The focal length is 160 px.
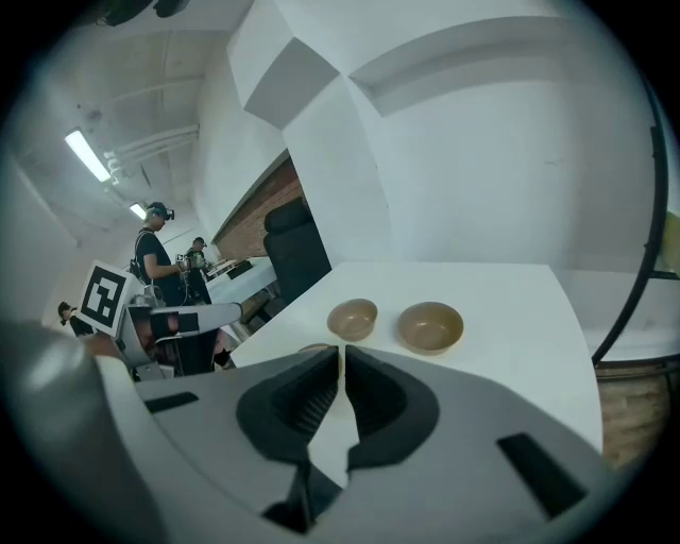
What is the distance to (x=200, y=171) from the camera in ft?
5.959

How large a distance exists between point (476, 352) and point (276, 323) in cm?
52.5

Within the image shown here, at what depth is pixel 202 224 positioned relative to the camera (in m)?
3.384

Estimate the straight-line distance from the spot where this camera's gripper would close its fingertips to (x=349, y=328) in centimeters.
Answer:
28.0

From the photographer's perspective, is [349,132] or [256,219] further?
[256,219]

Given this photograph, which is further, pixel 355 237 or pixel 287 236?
pixel 287 236

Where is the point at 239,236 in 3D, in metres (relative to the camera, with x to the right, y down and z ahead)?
(-1.526, -0.497, 2.233)

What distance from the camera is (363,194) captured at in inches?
21.70

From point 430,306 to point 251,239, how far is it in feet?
7.331

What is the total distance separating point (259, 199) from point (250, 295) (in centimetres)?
91.0

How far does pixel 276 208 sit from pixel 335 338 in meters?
0.939

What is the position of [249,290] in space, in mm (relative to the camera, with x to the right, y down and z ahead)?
(-714, 177, 1184)

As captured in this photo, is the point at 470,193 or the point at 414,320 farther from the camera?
the point at 470,193

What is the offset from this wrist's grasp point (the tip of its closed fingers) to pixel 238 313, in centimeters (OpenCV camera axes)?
(-11.6, 0.3, 6.9)

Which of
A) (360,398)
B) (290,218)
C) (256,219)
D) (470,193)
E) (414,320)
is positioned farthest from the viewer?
(256,219)

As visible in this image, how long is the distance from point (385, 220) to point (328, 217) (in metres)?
0.277

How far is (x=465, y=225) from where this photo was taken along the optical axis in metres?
0.425

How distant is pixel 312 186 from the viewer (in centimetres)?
68.4

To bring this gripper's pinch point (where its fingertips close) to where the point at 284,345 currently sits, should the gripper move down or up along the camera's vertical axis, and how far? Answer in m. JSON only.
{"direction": "down", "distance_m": 0.153}

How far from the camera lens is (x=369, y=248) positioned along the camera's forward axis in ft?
2.164

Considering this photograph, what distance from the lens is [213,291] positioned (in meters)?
1.236

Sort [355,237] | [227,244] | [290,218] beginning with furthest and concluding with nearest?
[227,244] > [290,218] > [355,237]

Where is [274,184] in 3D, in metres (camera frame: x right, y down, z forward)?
(-0.505, -0.668, 1.142)

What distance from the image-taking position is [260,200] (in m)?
1.378

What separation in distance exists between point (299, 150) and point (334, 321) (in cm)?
72.4

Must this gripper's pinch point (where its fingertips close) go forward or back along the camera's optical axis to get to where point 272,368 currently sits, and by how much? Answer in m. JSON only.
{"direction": "back", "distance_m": 0.036}

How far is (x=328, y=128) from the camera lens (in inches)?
19.02
